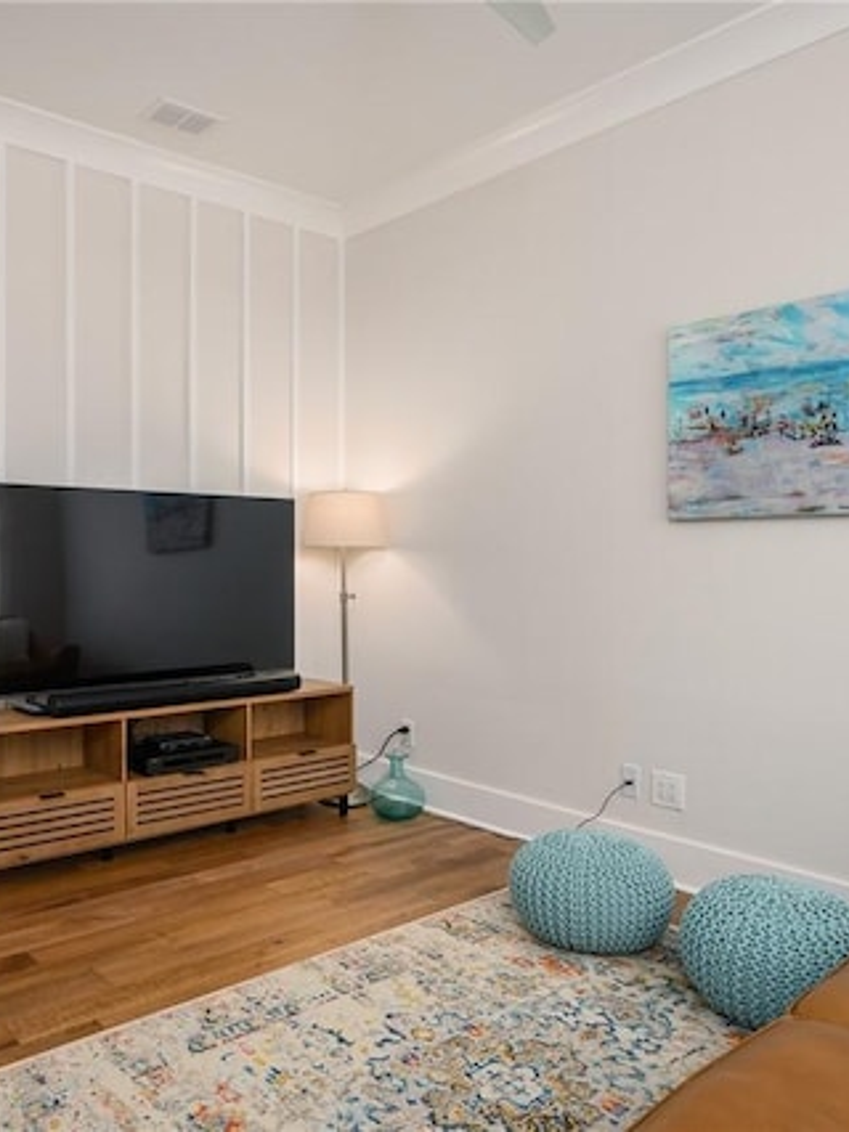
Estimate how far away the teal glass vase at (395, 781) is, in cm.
389.8
